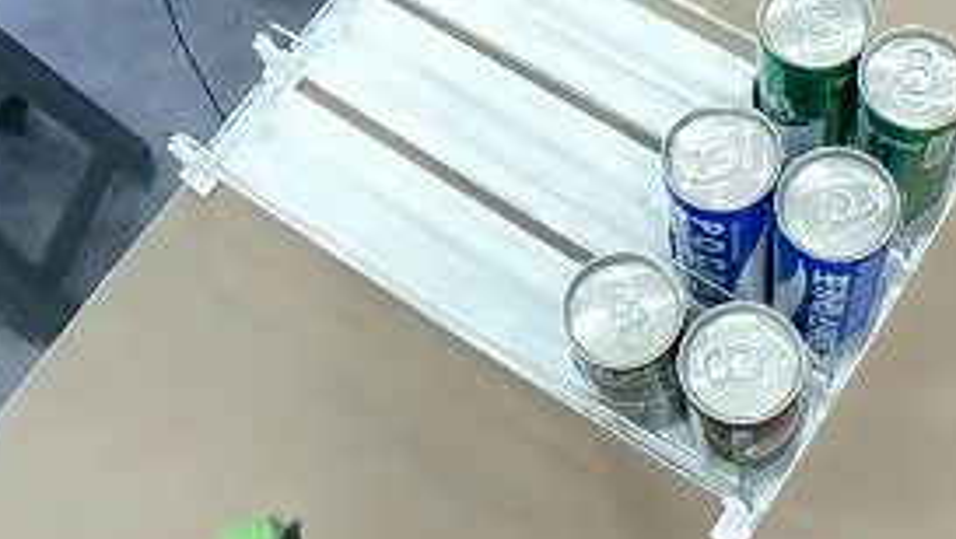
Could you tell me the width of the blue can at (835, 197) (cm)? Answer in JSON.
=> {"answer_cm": 4.6}
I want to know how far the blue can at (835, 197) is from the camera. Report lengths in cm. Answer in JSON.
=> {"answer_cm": 51.5}
